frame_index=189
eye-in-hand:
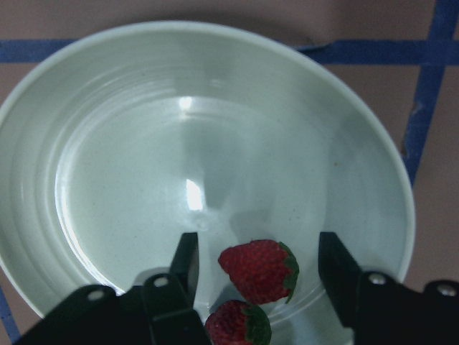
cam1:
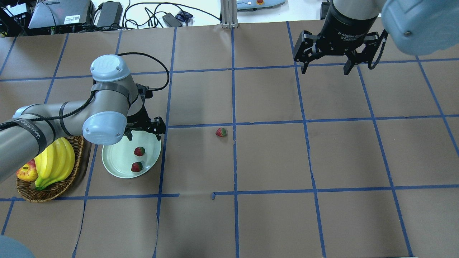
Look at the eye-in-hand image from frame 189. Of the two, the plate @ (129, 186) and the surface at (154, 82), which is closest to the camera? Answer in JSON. {"value": "surface at (154, 82)"}
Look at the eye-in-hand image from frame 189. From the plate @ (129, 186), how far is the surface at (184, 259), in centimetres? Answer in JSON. {"value_cm": 5.8}
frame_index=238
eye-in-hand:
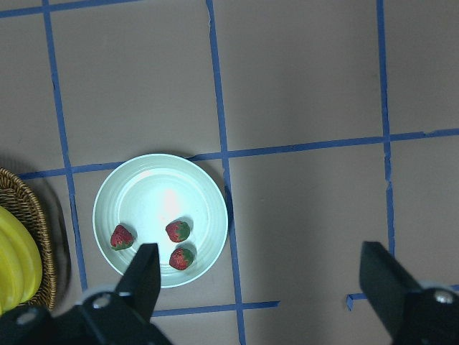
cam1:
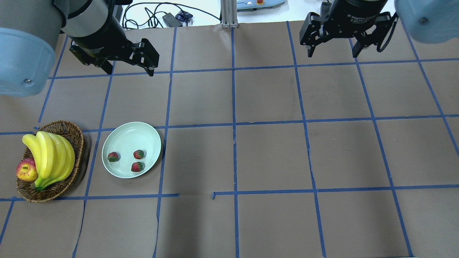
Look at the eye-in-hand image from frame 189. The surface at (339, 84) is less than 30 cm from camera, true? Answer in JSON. {"value": true}
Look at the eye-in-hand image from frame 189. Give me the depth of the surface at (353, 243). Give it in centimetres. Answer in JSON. {"value_cm": 16.8}
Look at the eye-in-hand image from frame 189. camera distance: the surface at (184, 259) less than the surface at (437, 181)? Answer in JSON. {"value": true}
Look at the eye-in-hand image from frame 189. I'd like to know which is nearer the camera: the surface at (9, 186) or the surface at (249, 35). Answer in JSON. {"value": "surface at (249, 35)"}
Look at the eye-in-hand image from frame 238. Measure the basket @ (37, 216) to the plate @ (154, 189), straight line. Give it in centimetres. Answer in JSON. {"value_cm": 17.3}
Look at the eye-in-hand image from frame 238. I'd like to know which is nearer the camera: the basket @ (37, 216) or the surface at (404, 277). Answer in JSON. {"value": "surface at (404, 277)"}
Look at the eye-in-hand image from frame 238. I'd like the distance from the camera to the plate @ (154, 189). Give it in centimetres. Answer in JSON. {"value_cm": 50.1}
